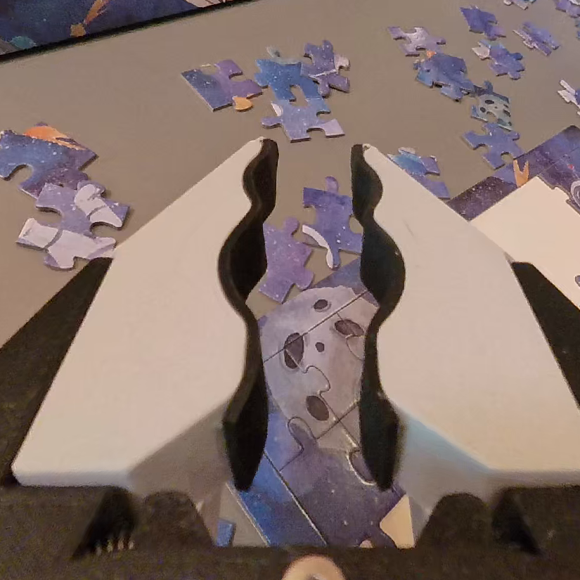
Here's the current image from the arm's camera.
the surface at (506, 194) ↔ the surface at (418, 361) distance (cm):
24
the surface at (506, 194) camera distance (cm):
29
the surface at (140, 198) distance to camera (cm):
22
viewer distance to the surface at (472, 22) (cm):
37
the surface at (418, 361) distance from lens (cm):
8
the surface at (3, 421) z distance from camera (cm):
7
the surface at (577, 540) vs the surface at (209, 164) closest:
surface at (577, 540)
